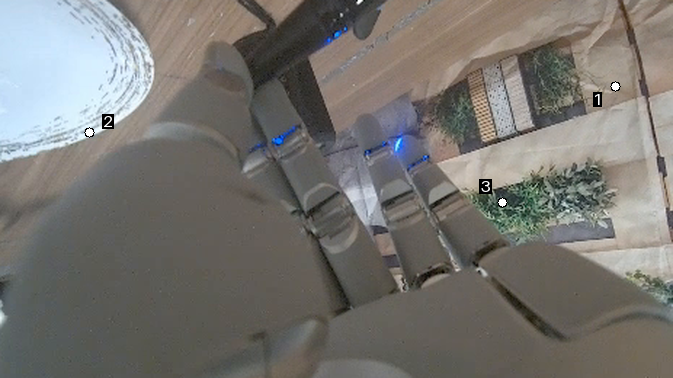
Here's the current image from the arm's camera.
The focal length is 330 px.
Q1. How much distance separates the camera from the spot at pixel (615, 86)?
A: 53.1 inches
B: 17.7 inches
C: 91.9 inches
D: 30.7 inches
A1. B: 17.7 inches

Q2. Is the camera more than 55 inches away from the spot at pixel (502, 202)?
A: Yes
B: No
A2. B: No

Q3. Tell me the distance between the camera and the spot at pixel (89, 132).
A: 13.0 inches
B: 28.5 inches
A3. A: 13.0 inches

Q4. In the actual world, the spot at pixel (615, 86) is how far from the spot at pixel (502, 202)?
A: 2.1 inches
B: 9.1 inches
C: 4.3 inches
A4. B: 9.1 inches

